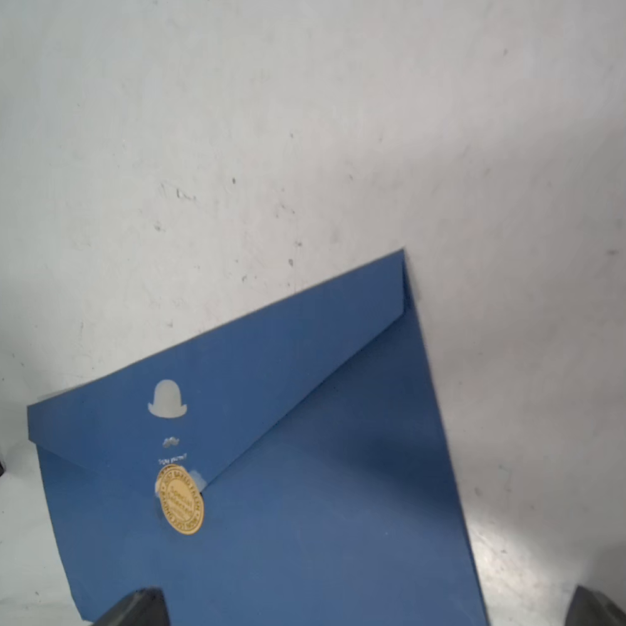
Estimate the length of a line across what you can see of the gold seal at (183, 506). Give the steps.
True span ≈ 2.8 cm
Edges: (164, 468), (196, 531)
Span in the image = sqrt((196 - 164)^2 + (531 - 468)^2) = 71 px
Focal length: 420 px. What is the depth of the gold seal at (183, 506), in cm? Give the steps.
Depth = focal length * true span / span in the image = 420 * 2.8 / 71 = 16.6 cm
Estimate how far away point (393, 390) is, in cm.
11.7
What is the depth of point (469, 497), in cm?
10.9
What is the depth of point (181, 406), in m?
0.163
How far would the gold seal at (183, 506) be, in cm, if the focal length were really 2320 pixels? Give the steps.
Depth = focal length * true span / span in the image = 2320 * 2.8 / 71 = 91.5 cm
